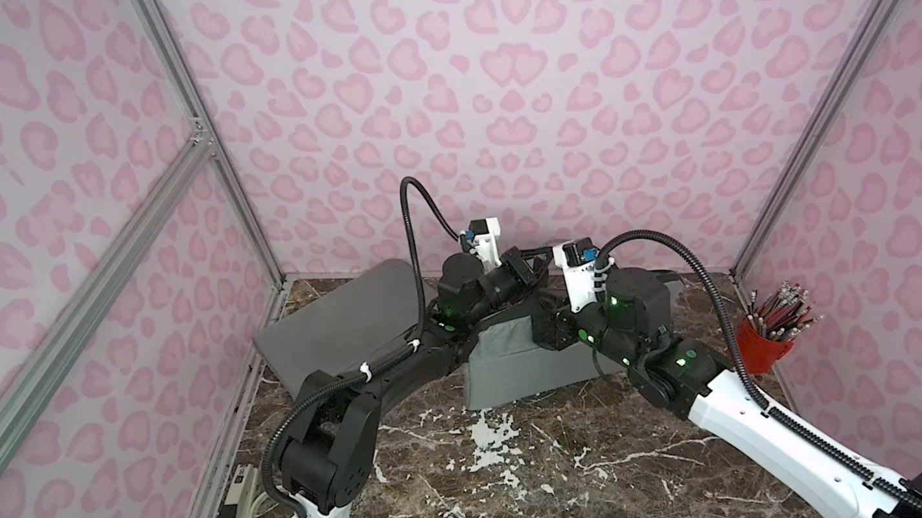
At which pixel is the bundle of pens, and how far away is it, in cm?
(787, 298), 93.4 cm
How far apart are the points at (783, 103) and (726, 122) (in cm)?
10.4
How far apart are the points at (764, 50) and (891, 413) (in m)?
0.67
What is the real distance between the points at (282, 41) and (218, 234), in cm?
41.3
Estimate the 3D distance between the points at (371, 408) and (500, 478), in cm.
46.6
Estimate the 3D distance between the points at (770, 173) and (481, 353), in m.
0.78
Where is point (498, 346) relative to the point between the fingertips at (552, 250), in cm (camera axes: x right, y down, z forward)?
-9.3, 16.1, -4.4
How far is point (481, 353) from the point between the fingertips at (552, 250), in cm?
21.4
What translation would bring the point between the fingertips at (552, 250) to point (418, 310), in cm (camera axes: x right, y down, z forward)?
-21.0, 10.4, -13.4
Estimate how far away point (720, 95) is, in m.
0.93
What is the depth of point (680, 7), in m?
0.82
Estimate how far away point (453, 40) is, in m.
0.87
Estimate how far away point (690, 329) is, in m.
1.12
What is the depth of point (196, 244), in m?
0.96
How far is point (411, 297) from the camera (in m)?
0.70
